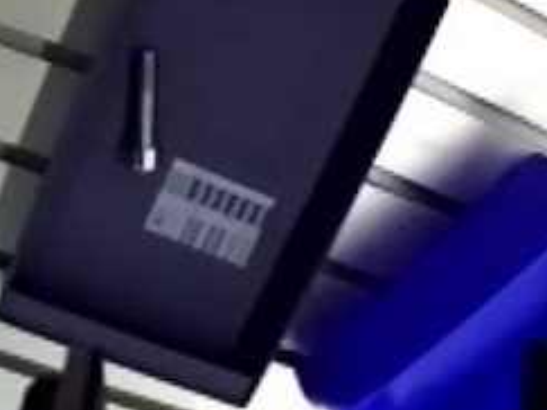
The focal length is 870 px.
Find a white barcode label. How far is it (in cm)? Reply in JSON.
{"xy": [205, 199], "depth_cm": 38.7}
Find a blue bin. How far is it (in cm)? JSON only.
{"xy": [500, 339], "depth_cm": 42.8}
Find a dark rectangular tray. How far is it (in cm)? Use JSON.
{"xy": [284, 25], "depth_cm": 36.0}
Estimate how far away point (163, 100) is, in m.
0.370
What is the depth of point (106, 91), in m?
0.367
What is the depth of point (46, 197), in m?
0.379
